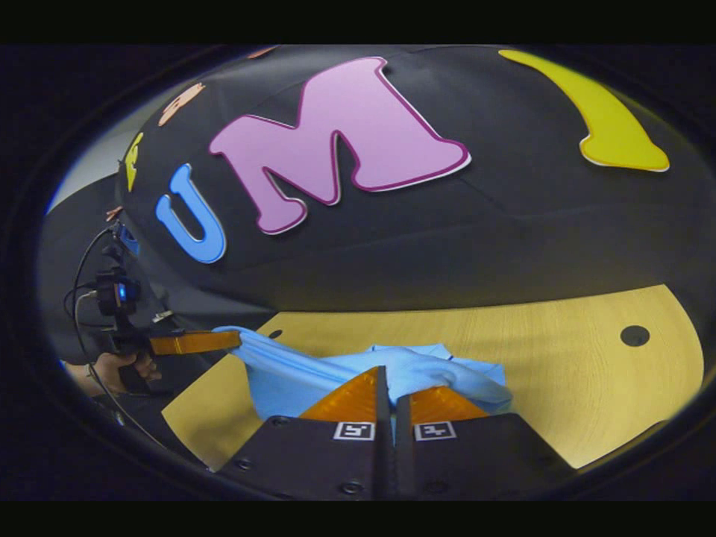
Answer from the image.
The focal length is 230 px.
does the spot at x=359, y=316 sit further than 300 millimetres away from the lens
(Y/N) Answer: Y
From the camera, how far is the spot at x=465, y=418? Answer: 65 millimetres from the camera.
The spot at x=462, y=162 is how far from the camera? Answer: 229 millimetres.
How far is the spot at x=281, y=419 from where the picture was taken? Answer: I'd say 65 millimetres.
